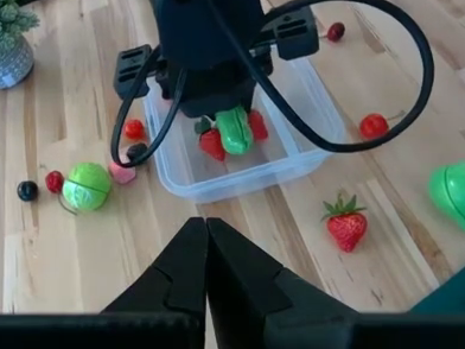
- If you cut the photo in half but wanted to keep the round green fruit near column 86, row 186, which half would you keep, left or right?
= left
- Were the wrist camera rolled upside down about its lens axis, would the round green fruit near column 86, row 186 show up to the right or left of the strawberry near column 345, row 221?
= right
